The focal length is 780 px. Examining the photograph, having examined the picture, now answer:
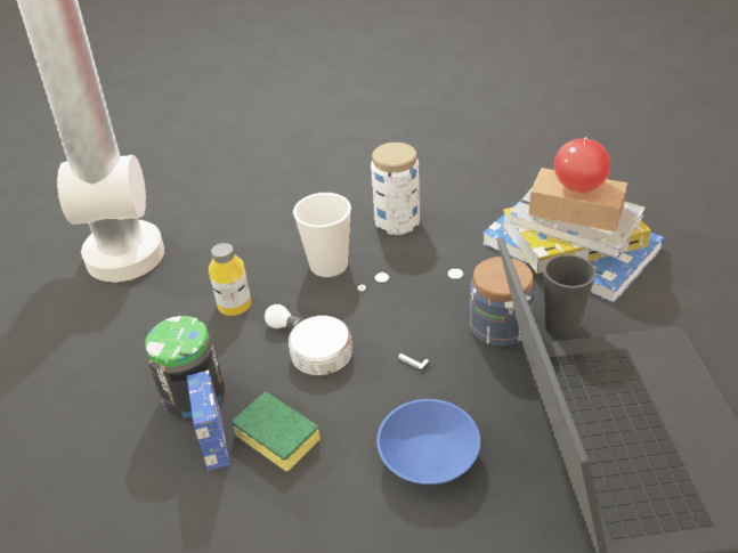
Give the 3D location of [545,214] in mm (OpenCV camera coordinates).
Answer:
(265, -92, 1161)

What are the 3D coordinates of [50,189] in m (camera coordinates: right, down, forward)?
(-0.582, -0.159, 1.433)

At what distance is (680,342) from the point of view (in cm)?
103.8

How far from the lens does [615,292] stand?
1.111 meters

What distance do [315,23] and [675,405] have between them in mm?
1357

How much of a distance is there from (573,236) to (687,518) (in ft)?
1.425

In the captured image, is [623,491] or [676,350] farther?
[676,350]

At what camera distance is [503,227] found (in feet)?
4.042

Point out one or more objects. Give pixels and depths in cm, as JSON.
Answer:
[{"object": "box", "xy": [208, 420], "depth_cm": 89.3}, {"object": "bowl", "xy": [428, 441], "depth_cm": 95.3}, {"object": "jar", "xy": [496, 302], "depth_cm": 101.7}]

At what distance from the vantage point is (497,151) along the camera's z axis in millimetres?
1442

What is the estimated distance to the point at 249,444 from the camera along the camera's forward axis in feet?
3.174

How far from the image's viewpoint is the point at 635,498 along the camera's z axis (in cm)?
86.6

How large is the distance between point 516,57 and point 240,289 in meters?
0.942

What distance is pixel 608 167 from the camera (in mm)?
1100

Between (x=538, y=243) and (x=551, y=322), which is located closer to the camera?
(x=551, y=322)

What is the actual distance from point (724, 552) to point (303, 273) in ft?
2.236

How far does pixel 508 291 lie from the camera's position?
100.8 centimetres
